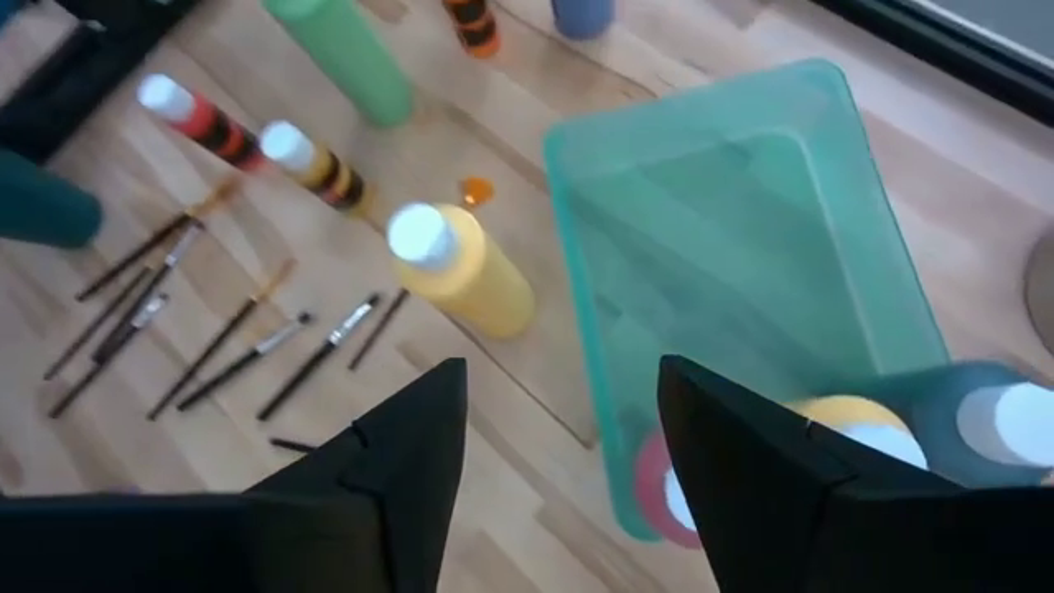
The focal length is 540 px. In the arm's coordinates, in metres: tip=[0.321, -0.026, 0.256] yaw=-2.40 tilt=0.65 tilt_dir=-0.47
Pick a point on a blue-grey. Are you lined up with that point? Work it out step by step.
Blue-grey: pixel (1005, 414)
Going straight down, the gripper lands at: (643, 417)
Offset right in the picture ~ 0.128 m
Offset up in the picture ~ -0.003 m
Picture right, in the arm's axes = (cos(yaw), sin(yaw)) = (cos(-2.40), sin(-2.40)) = (-0.737, -0.675)
Picture up, in the arm's axes = (-sin(yaw), cos(yaw)) = (0.675, -0.737)
Move = offset right * picture right + offset up * picture up = 0.128 * (-0.737, -0.675) + (-0.003) * (0.675, -0.737) = (-0.096, -0.084) m
New position = tip + move = (0.321, -0.026) + (-0.096, -0.084) = (0.225, -0.110) m
Length of the move = sqrt((-0.096)**2 + (-0.084)**2) = 0.128 m
Lined up (within 0.02 m)? 0.128 >= 0.02, so no
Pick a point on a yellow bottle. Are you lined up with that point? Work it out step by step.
Yellow bottle: pixel (470, 272)
Going straight down, the gripper lands at: (643, 417)
Offset right in the picture ~ -0.072 m
Offset up in the picture ~ 0.066 m
Picture right, in the arm's axes = (cos(yaw), sin(yaw)) = (cos(-2.40), sin(-2.40)) = (-0.737, -0.675)
Picture up, in the arm's axes = (-sin(yaw), cos(yaw)) = (0.675, -0.737)
Move = offset right * picture right + offset up * picture up = -0.072 * (-0.737, -0.675) + 0.066 * (0.675, -0.737) = (0.098, 0.000) m
New position = tip + move = (0.321, -0.026) + (0.098, 0.000) = (0.419, -0.026) m
Length of the move = sqrt(0.098**2 + 0.000**2) = 0.098 m
Lined up (within 0.02 m)? 0.098 >= 0.02, so no
